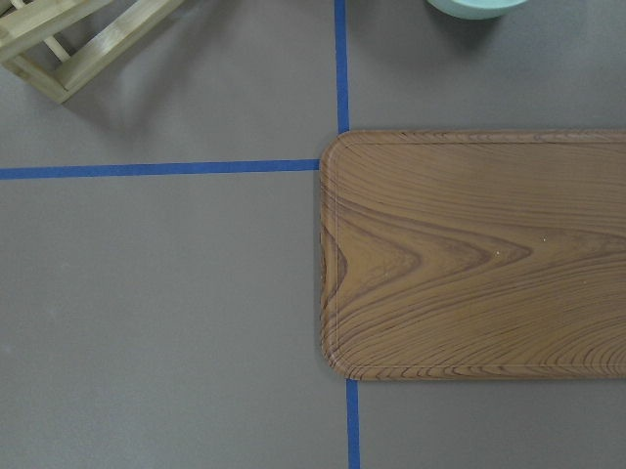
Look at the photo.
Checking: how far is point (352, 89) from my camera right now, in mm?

Approx. 414 millimetres

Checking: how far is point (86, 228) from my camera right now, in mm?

Approx. 407 millimetres

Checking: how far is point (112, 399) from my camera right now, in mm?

Approx. 399 millimetres

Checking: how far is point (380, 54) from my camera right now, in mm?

Approx. 415 millimetres

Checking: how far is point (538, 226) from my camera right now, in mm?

Approx. 396 millimetres

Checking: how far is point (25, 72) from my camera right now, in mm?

Approx. 348 millimetres

